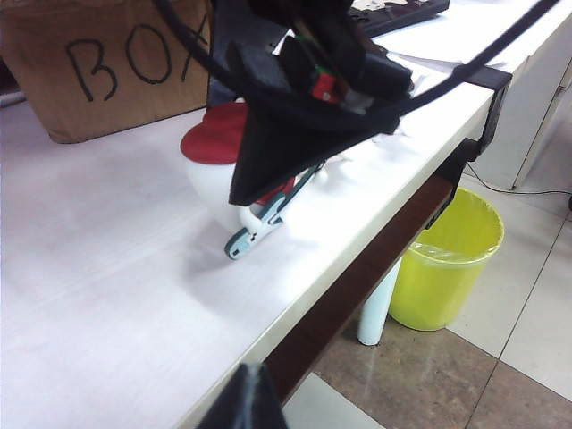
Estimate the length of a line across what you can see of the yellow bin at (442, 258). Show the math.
True size ~ 34.2 cm
Opposite edges: (404, 326), (484, 199)
Size in the image = sqrt((484 - 404)**2 + (326 - 199)**2) = 150 px
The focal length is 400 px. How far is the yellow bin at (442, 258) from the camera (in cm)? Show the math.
Distance from the camera = focal length * true size / size in the image = 400 * 34.2 / 150 = 91.2 cm
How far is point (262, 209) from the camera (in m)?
0.222
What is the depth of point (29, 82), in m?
0.296
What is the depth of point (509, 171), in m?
1.286
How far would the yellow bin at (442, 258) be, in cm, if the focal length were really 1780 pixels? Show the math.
Distance from the camera = focal length * true size / size in the image = 1780 * 34.2 / 150 = 405.8 cm
